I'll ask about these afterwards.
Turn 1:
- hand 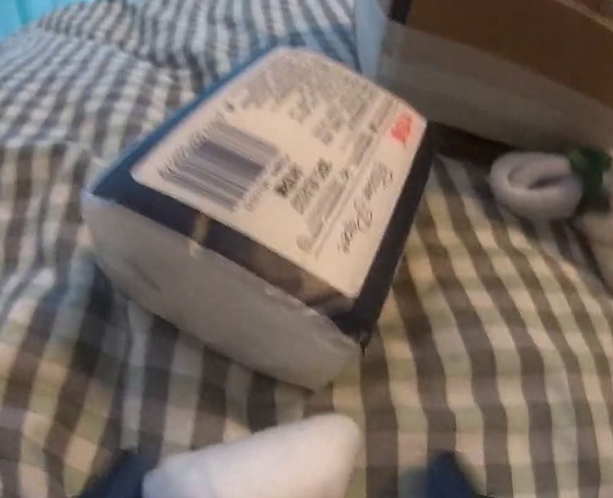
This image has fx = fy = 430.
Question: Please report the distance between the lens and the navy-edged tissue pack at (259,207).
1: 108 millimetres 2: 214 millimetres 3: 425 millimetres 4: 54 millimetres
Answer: 1: 108 millimetres

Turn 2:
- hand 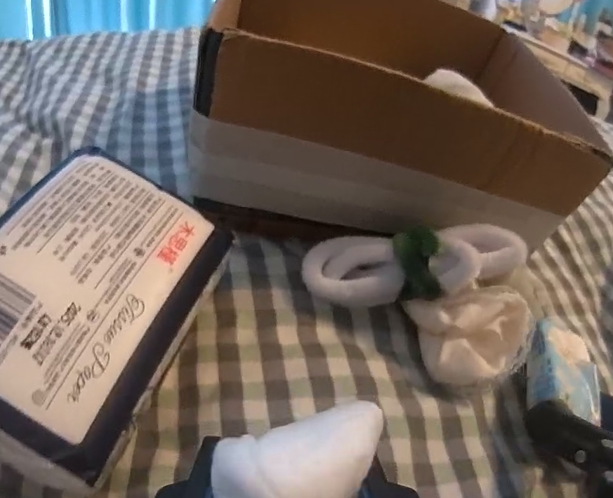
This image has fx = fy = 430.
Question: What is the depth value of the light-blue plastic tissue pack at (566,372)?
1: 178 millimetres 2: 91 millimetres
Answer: 1: 178 millimetres

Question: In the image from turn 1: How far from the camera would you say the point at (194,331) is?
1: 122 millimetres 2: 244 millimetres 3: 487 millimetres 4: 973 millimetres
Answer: 1: 122 millimetres

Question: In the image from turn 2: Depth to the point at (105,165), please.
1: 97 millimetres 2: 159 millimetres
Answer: 2: 159 millimetres

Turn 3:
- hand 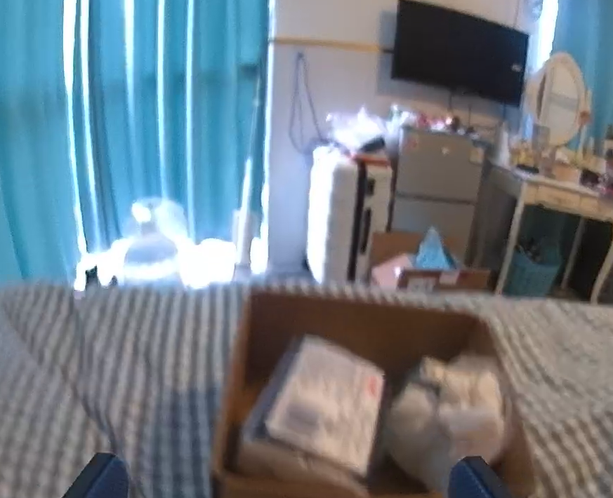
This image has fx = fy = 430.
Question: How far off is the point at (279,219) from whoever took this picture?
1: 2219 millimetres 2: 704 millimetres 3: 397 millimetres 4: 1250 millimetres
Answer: 1: 2219 millimetres

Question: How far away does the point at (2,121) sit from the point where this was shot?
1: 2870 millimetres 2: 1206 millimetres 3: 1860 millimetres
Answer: 2: 1206 millimetres

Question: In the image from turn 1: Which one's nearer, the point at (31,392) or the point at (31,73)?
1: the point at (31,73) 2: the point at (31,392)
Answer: 2: the point at (31,392)

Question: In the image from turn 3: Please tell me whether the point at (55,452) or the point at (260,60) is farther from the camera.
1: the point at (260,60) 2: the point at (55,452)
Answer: 1: the point at (260,60)

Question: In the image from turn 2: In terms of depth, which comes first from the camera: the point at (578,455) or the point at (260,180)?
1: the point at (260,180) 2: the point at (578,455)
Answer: 2: the point at (578,455)

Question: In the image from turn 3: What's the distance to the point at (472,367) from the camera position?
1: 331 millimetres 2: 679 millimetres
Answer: 1: 331 millimetres

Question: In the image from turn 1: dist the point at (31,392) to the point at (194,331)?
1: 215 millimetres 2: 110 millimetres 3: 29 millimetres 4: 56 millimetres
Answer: 4: 56 millimetres

